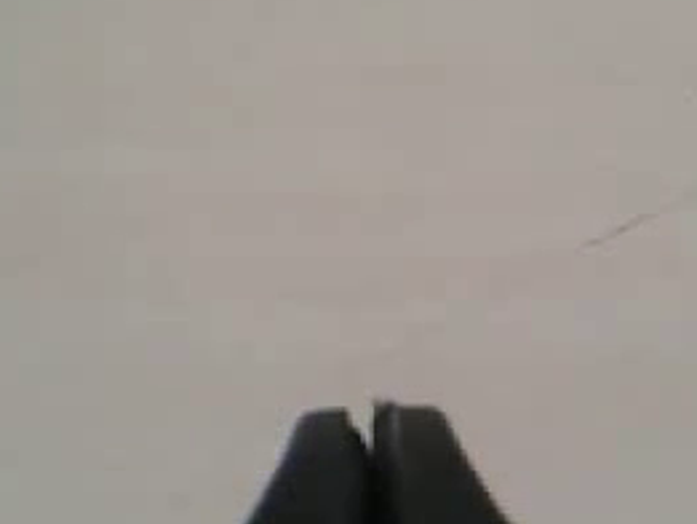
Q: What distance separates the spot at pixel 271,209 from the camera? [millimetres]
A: 406 millimetres
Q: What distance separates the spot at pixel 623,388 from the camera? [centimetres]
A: 33.7 centimetres
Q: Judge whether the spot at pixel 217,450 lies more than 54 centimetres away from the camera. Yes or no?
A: no
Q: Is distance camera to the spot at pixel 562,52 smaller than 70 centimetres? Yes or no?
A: yes
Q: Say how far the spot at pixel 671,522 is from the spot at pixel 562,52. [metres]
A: 0.190 metres
